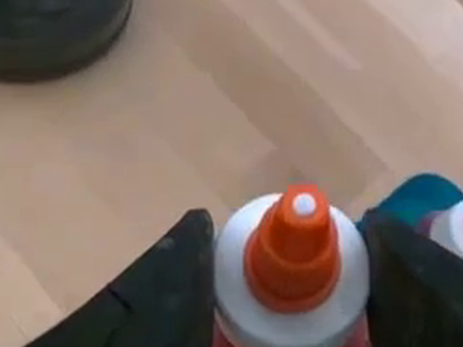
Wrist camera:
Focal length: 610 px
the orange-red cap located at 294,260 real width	15 mm
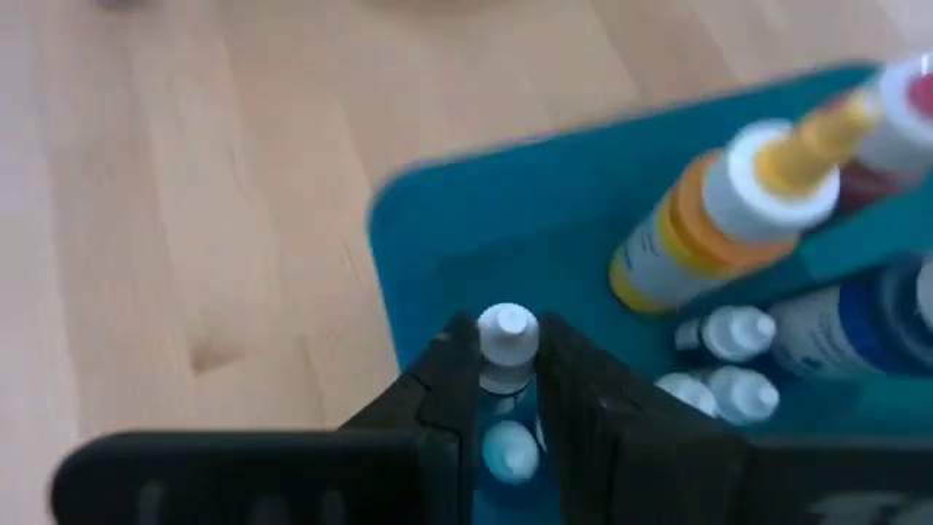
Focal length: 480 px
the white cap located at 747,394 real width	17 mm
